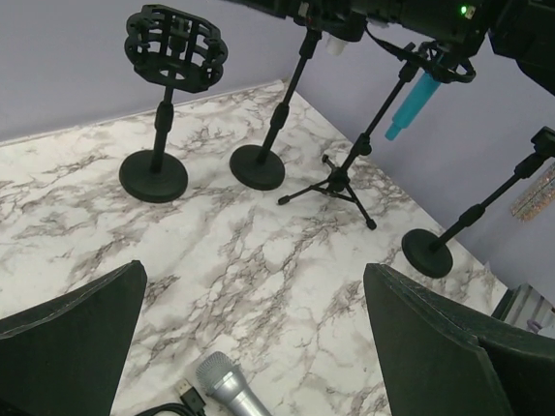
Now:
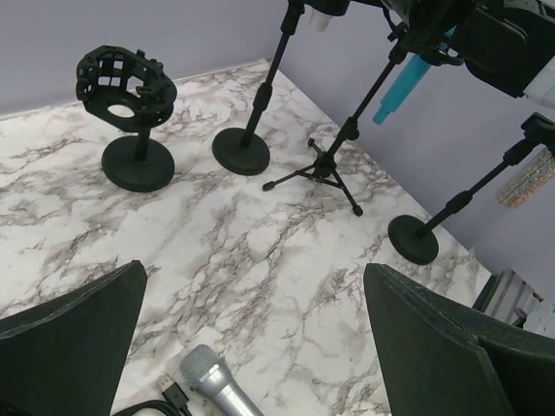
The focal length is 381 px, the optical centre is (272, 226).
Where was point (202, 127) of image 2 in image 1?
[221, 144]
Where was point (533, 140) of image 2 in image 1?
[543, 154]
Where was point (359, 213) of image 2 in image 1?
[373, 226]
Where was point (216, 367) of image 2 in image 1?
[230, 374]
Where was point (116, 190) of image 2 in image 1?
[139, 203]
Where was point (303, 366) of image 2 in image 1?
[317, 375]
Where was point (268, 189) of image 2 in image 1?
[283, 203]
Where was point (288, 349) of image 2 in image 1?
[302, 358]
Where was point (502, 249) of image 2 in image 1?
[518, 263]
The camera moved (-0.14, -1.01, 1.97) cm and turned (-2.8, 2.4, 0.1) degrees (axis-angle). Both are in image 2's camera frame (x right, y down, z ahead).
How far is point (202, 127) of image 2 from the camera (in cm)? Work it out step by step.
In image 1: (221, 144)
Lens distortion: small
With the camera's turn undone = (221, 144) rotated by (2.8, -2.4, -0.1) degrees = (204, 124)
Shift in y = 124 − 127 = -3 px, too small to triangulate
Depth by eye ≈ 71.1 cm
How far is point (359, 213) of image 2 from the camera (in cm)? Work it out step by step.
In image 1: (373, 226)
Lens distortion: small
With the camera's turn undone = (373, 226) rotated by (2.8, -2.4, -0.1) degrees = (356, 207)
Shift in y = 207 − 213 = -6 px, too small to triangulate
Depth by eye ≈ 73.2 cm
